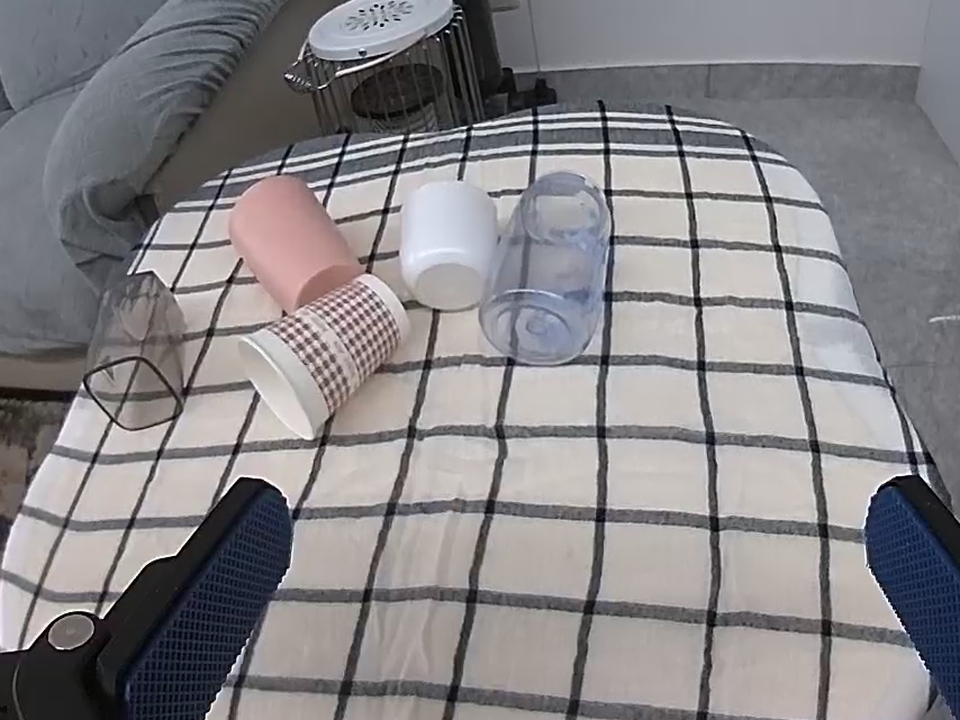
Give an estimate of the distance between the pink cup @ column 290, row 242 and the white cup @ column 447, row 244. 11.4 cm
How long does the white cup @ column 447, row 244 measure from end to end? 8.8 cm
Tell me if the white cup @ column 447, row 244 would slide into a 10 cm opening without touching the sides. (yes/no) yes
How far away does the white cup @ column 447, row 244 sit from the point where this was shot? 42.7 cm
What's the depth to the checked paper cup @ column 324, row 354? 37.8 cm
